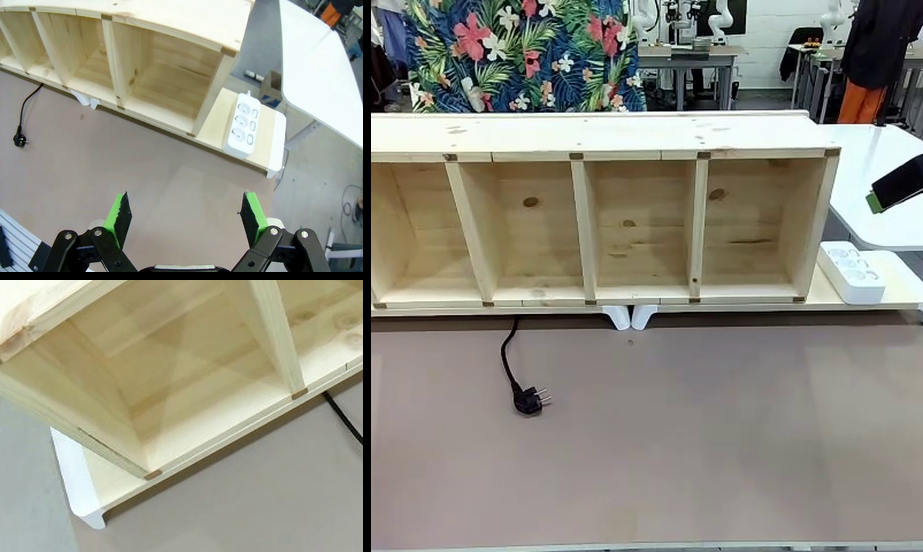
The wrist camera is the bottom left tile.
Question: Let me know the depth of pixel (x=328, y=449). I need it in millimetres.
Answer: 505

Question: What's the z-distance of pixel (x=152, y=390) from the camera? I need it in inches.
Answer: 21.3

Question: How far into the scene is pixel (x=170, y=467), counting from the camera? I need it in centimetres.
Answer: 50.6

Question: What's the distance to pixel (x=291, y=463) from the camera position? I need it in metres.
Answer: 0.516

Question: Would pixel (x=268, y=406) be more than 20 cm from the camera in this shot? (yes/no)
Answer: Yes.

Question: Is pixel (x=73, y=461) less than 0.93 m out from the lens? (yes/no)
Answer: Yes.

